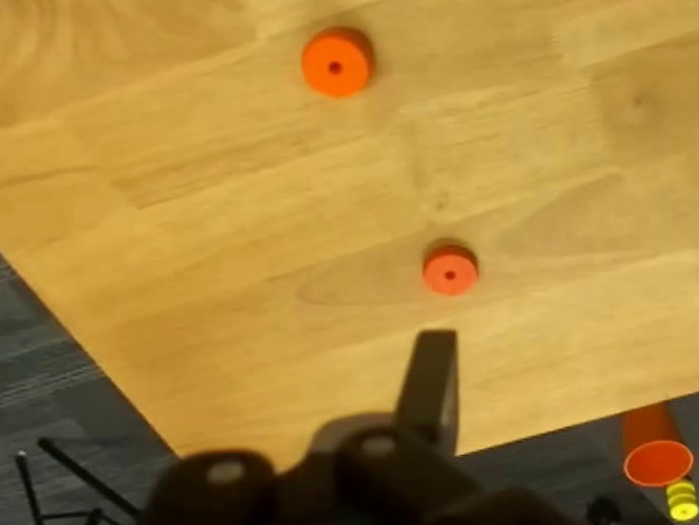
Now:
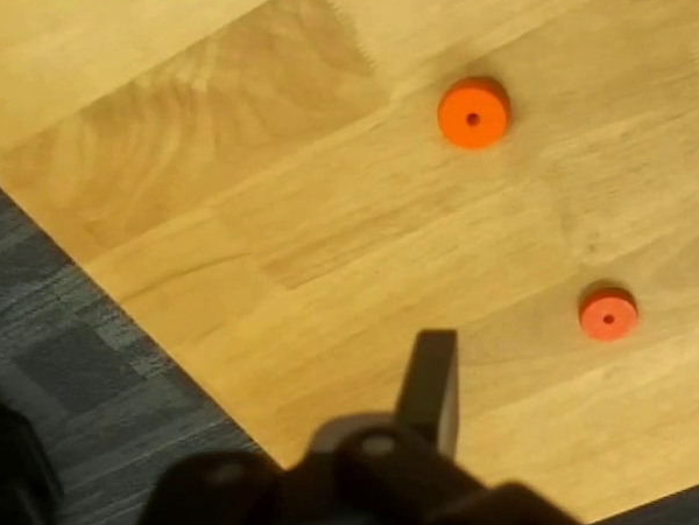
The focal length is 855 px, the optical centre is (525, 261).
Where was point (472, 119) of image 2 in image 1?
[335, 68]
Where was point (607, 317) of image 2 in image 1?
[449, 273]
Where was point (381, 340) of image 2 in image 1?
[226, 269]
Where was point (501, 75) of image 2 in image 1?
[368, 29]
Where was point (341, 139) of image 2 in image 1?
[205, 68]
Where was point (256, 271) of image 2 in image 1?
[106, 186]
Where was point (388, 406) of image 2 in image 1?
[229, 334]
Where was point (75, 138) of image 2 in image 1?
out of view
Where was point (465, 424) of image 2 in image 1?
[304, 359]
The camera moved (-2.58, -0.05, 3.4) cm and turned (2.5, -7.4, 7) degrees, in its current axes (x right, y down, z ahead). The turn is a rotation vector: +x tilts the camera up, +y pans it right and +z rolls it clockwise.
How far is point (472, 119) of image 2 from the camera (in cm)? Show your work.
In image 1: (335, 68)
Lens distortion: small
Without the rotation = (335, 68) rotated by (-2.5, 7.4, -7) degrees = (430, 128)
Parallax in x = 430 - 472 = -42 px
Pixels from centre = 430 - 525 = -95 px
Depth = (focal length * move right - pixels from centre * move ahead) / parallax = (855 * (-2.58) - (-95) * 3.4) / (-42) = (-2205.9 - (-323)) / (-42) = -1882.9 / (-42) = 44.8 cm
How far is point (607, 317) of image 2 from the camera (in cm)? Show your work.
In image 1: (449, 273)
Lens distortion: small
Without the rotation = (449, 273) rotated by (-2.5, 7.4, -7) degrees = (564, 313)
Parallax in x = 564 - 607 = -43 px
Pixels from centre = 564 - 525 = 39 px
Depth = (focal length * move right - pixels from centre * move ahead) / parallax = (855 * (-2.58) - 39 * 3.4) / (-43) = (-2205.9 - 132.6) / (-43) = -2338.5 / (-43) = 54.4 cm
